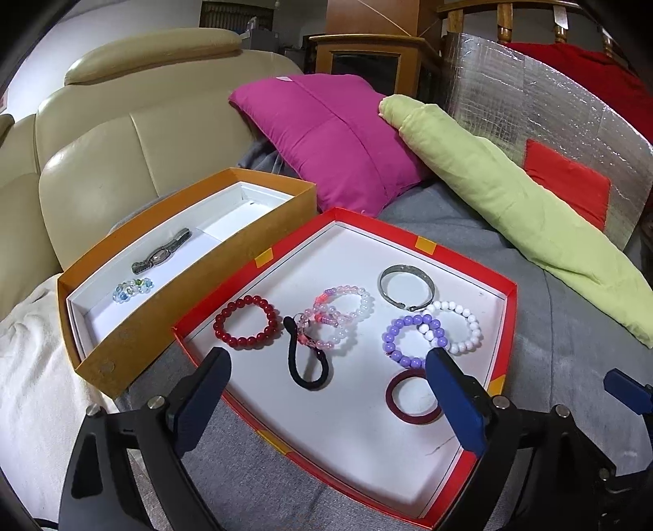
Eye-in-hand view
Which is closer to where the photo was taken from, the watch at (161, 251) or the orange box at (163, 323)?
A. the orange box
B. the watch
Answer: A
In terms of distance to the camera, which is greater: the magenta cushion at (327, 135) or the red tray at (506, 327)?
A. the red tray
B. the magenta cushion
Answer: B
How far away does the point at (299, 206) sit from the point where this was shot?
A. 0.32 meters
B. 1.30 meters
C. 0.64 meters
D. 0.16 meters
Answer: A
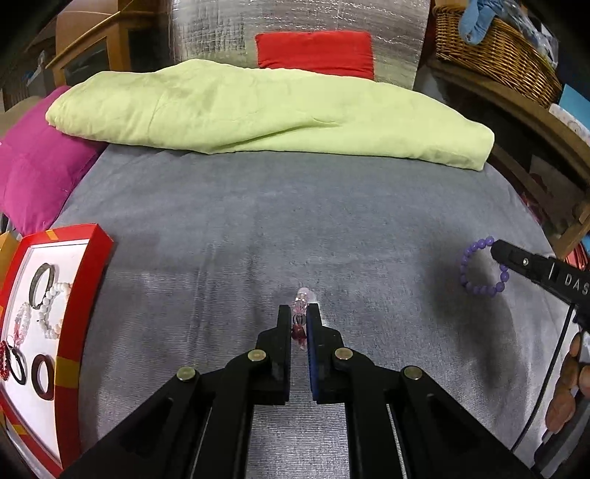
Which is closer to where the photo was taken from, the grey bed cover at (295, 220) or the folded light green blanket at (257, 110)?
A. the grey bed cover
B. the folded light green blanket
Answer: A
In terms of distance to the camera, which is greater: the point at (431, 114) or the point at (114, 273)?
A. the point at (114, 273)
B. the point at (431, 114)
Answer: B
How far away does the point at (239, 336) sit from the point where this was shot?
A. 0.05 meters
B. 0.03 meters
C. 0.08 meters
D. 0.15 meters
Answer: D
